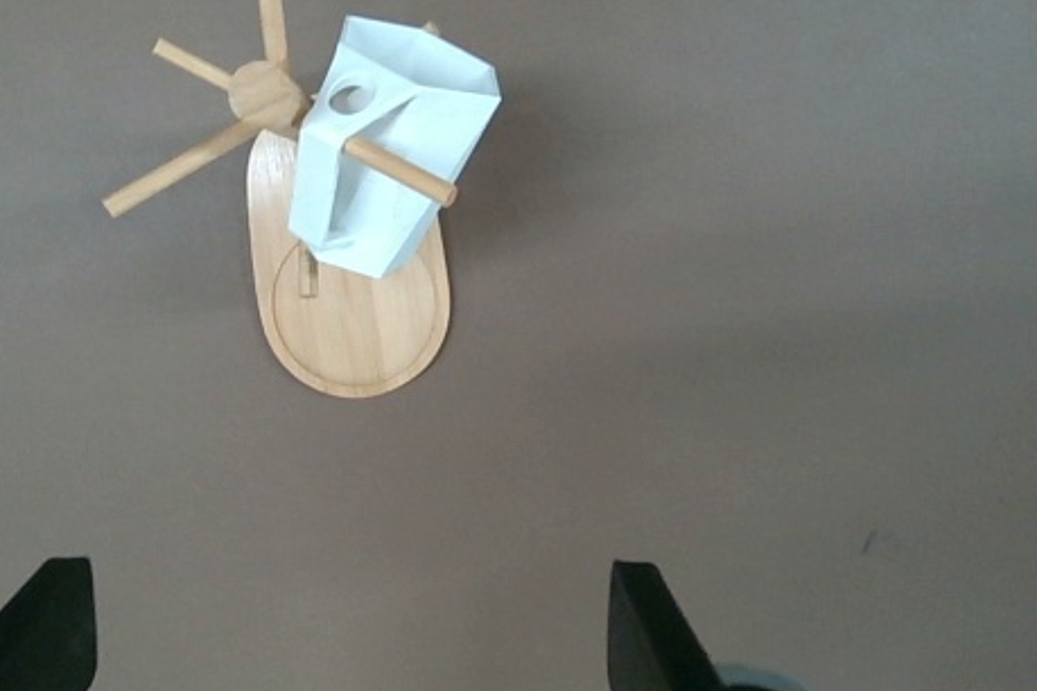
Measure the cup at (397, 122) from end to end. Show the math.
Real size ≈ 11.7 cm
Endpoints: (339, 267), (433, 35)
Size in the image = √((433 - 339)² + (267 - 35)²) = 250 px
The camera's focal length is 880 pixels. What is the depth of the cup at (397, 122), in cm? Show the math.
Distance = focal length × real size / size in the image = 880 × 11.7 / 250 = 41.2 cm
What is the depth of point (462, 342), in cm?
64.1
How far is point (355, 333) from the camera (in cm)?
63.1
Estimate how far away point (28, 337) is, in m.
0.646
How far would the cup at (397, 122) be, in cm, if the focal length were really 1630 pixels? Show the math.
Distance = focal length × real size / size in the image = 1630 × 11.7 / 250 = 76.3 cm
